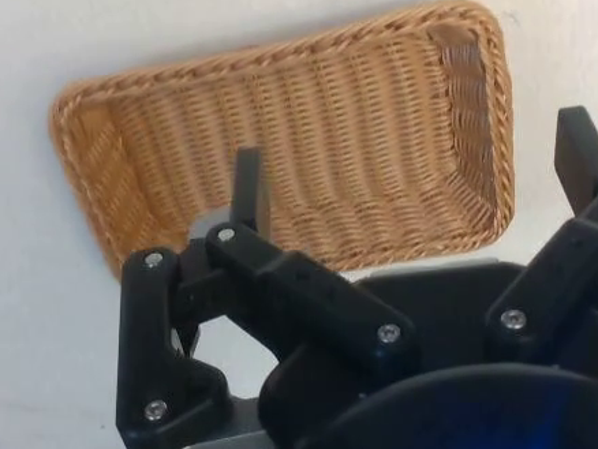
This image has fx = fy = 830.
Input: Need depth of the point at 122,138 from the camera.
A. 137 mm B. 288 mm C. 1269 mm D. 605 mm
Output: D
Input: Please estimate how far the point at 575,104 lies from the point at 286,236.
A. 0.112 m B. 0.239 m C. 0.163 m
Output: B
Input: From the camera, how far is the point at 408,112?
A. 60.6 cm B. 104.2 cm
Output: A
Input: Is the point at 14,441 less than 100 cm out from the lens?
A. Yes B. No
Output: A
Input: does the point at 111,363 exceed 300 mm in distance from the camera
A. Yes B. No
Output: A
